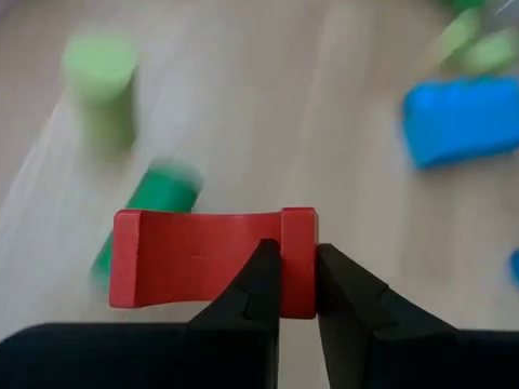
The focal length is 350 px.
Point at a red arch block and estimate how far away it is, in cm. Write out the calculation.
Position in the image: (181, 252)
Edges: (113, 260), (314, 263)
Span in the image = √((314 - 113)² + (263 - 260)²) = 201 px
Actual span ≈ 5.4 cm
Depth = focal length · actual span / span in the image = 350 · 5.4 / 201 = 9.4 cm
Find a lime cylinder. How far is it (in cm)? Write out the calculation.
Position in the image: (98, 59)
Edges: (71, 94), (133, 94)
Span in the image = 133 - 71 = 62 px
Actual span ≈ 2.6 cm
Depth = focal length · actual span / span in the image = 350 · 2.6 / 62 = 14.7 cm
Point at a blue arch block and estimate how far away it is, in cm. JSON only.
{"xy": [474, 118], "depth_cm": 26.2}
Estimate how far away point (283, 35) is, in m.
0.27
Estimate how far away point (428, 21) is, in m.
0.33
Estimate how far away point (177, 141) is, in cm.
21.2
